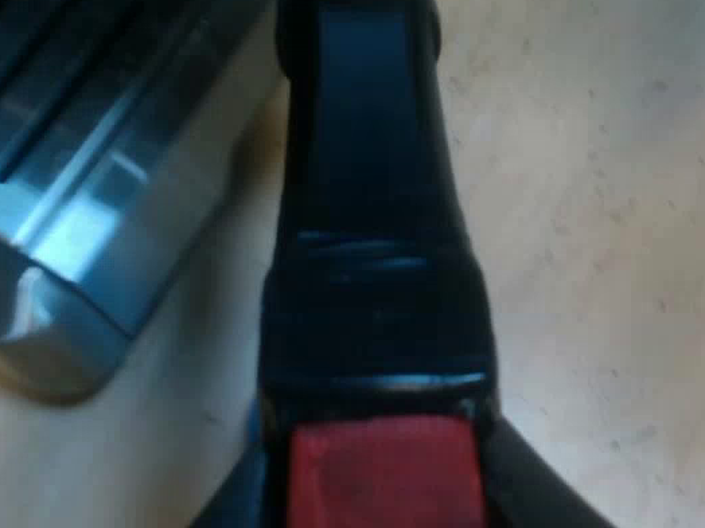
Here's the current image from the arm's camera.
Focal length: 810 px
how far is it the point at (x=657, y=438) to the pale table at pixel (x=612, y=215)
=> About 7.8 cm
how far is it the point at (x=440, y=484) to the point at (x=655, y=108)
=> About 25.7 cm
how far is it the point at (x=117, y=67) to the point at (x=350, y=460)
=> About 16.6 cm
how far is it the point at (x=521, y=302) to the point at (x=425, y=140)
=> About 17.6 cm
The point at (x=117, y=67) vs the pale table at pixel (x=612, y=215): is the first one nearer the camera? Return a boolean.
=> True
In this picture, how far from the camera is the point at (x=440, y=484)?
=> About 8.3 cm
